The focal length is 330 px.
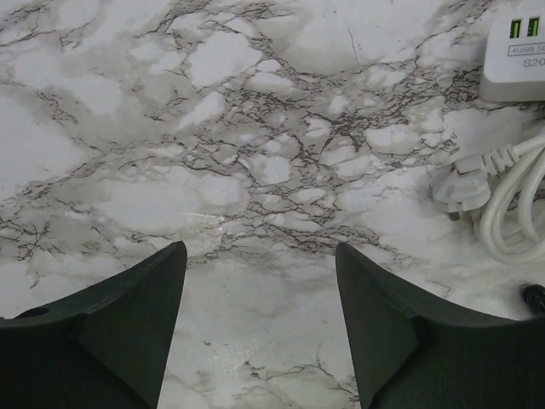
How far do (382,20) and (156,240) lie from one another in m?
0.24

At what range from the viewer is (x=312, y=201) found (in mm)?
251

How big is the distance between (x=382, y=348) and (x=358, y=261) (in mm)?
35

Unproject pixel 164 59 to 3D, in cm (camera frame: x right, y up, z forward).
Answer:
(-8.8, 11.8, 26.3)

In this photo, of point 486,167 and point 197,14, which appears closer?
point 486,167

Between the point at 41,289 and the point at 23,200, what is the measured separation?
72 millimetres

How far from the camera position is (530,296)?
0.23m

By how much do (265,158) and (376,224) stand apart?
97 mm

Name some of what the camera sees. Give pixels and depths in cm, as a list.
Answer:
- marble table (256, 102): 25.7 cm
- white plug (460, 187): 23.0 cm

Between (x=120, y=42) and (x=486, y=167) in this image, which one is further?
(x=120, y=42)

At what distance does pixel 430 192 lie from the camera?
9.72 inches

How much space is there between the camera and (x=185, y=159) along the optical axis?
25.8cm

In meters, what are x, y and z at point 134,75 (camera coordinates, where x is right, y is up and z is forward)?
(-0.112, 0.106, 0.263)

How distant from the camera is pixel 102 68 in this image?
26.5 centimetres

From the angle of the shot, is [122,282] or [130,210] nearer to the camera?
[122,282]

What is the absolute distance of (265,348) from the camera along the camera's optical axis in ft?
0.81

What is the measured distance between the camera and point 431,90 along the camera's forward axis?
25.0 centimetres

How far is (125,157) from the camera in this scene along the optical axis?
0.854 ft
